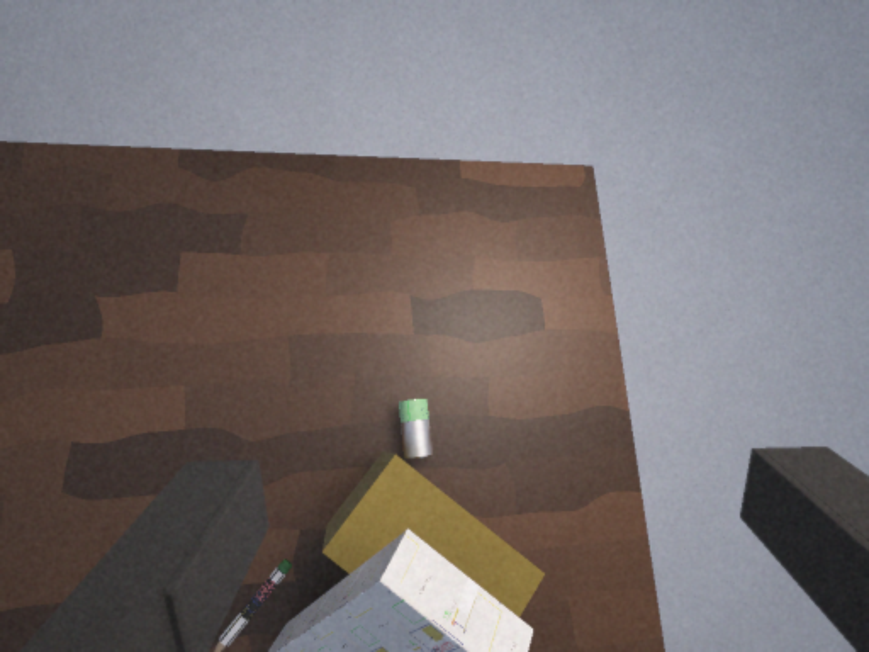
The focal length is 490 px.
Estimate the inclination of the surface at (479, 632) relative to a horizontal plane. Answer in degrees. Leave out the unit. 34
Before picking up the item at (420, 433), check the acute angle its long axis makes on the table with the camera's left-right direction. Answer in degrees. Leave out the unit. 83
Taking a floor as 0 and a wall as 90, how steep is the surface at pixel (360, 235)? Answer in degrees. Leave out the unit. 0
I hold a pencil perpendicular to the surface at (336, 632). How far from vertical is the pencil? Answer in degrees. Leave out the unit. 56
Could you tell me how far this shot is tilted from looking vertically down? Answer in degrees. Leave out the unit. 17
